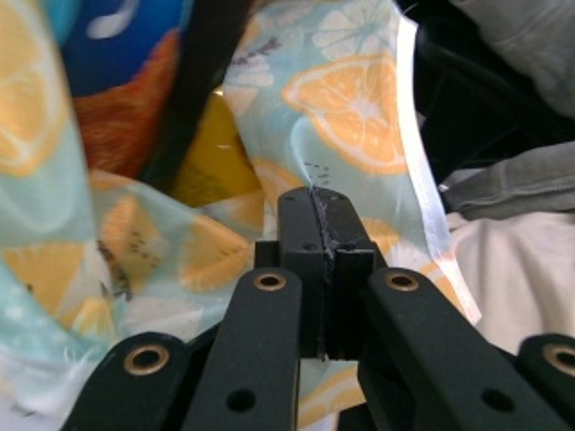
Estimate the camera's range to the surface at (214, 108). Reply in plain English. Measured from the camera, the surface at (214, 108) is 15.0 centimeters away.
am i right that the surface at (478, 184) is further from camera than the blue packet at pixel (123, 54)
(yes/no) Yes.
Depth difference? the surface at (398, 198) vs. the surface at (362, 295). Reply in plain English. How much farther the surface at (398, 198) is than the surface at (362, 295) from the camera: 5.8 centimeters.
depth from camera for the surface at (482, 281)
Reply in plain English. The surface at (482, 281) sits 29.4 centimeters from the camera.
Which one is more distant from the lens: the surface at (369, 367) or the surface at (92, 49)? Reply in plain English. Between the surface at (369, 367) and the surface at (92, 49), the one lying at greater depth is the surface at (92, 49).
